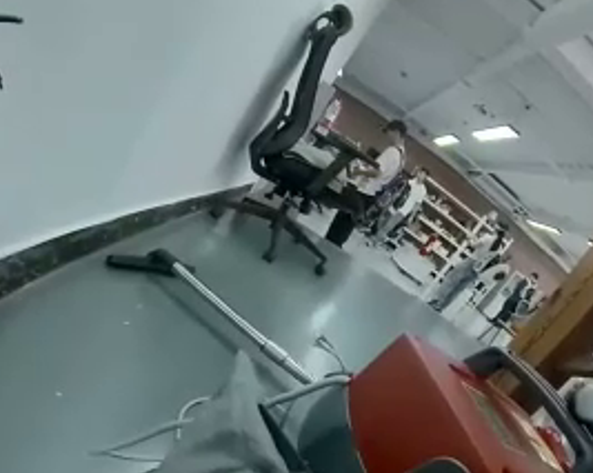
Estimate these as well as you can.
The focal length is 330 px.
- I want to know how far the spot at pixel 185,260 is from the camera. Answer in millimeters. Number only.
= 1099
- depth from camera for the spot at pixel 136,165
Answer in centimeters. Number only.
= 87
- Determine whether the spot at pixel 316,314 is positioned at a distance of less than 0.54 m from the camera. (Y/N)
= N
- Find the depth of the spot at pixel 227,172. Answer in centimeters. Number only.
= 179
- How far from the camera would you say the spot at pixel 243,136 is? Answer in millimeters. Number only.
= 1666
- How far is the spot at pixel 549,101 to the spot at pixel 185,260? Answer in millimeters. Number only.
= 3994
